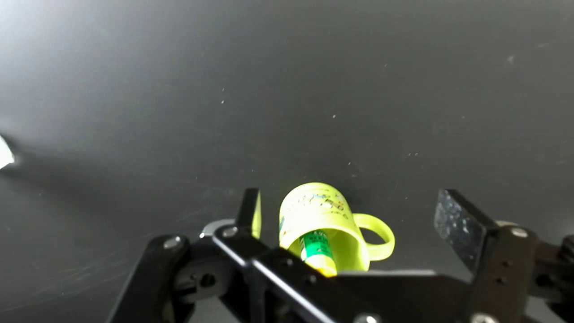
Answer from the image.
Next: the surface at x=138, y=279 or the surface at x=502, y=22, which is closer to the camera?
A) the surface at x=138, y=279 B) the surface at x=502, y=22
Answer:
A)
Using depth, how far is the surface at x=138, y=279 from the surface at x=129, y=247?
A) 2.9 inches B) 14.3 inches C) 8.4 inches D) 4.9 inches
Answer:
B)
camera to the surface at x=465, y=291 distance pls
A) 5.4 inches B) 3.4 inches C) 8.5 inches D) 13.4 inches
Answer:
B)
Given the surface at x=129, y=247 and the surface at x=388, y=301, return the one farther from the camera.
A) the surface at x=388, y=301 B) the surface at x=129, y=247
Answer:
B)
Between the surface at x=388, y=301 and the surface at x=304, y=42, how far is it?
A) 6.9 inches B) 11.6 inches C) 4.1 inches
Answer:
B)
How far away does the surface at x=304, y=42 sit from the point where this was shot?
A) 2.8 inches B) 7.8 inches C) 4.7 inches D) 13.1 inches
Answer:
D)
